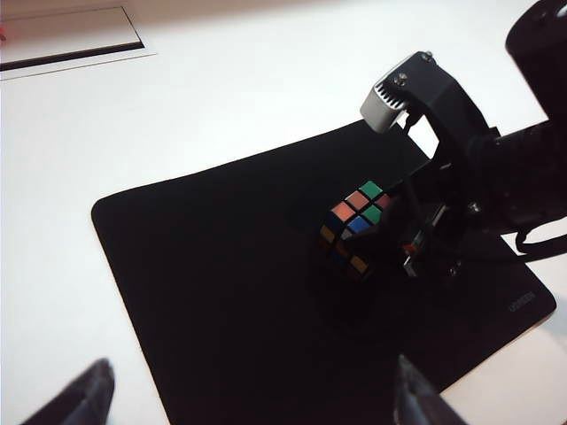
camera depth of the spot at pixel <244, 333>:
0.328 m
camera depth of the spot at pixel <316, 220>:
0.401 m
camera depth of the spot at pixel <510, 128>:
0.542 m
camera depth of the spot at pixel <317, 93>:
0.513 m
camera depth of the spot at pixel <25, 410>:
0.275 m
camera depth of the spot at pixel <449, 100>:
0.250 m
